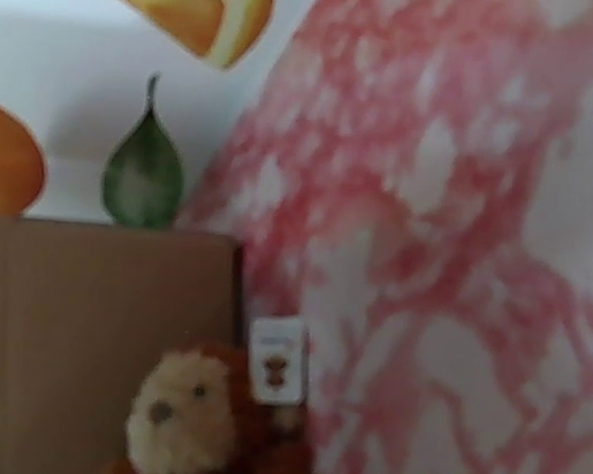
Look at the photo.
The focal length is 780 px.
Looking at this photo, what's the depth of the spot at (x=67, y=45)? About 21.3 in from the camera.
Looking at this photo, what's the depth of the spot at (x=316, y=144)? About 19.0 in from the camera.
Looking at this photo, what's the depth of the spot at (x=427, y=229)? About 14.5 in from the camera.
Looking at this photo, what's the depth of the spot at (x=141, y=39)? About 21.5 in from the camera.
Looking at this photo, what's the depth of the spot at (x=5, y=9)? About 19.5 in from the camera.
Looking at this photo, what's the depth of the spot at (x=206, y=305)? About 21.8 in from the camera.
